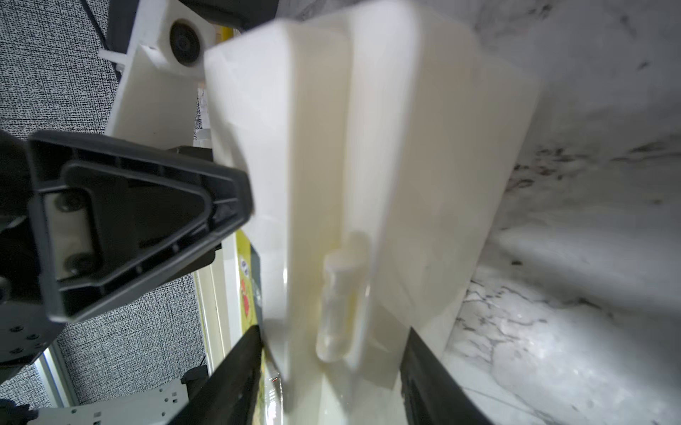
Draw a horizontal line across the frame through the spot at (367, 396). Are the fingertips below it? No.
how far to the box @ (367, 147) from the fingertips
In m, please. 0.076 m.
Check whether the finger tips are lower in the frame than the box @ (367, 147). Yes.
